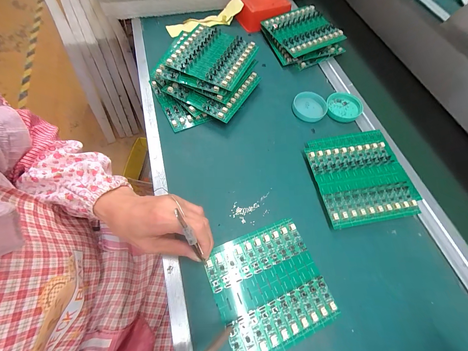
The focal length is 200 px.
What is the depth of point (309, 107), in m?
0.38
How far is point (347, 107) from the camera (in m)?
0.39
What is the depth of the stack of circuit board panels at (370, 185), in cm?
33.0
